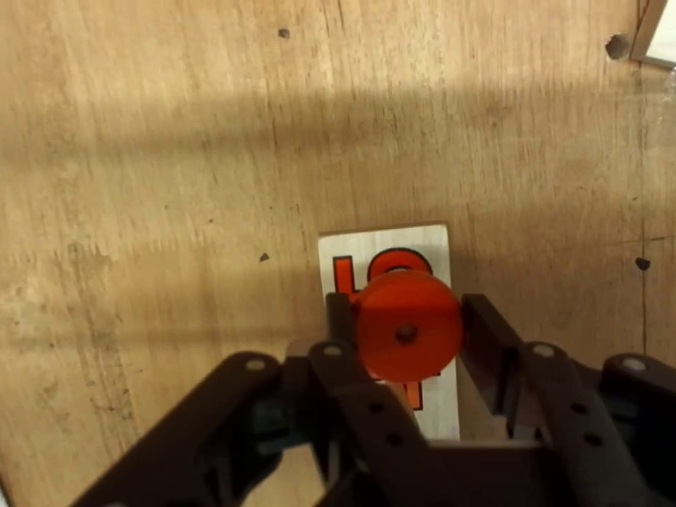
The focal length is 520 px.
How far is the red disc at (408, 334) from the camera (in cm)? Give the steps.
Real size ≈ 3.6 cm
Edges: (400, 270), (415, 382)
Size in the image = √((415 - 400)² + (382 - 270)²) = 113 px
Depth = focal length · real size / size in the image = 520 · 3.6 / 113 = 16.6 cm
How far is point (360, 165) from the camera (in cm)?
21.6
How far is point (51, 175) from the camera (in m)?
0.222
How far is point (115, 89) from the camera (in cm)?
21.4
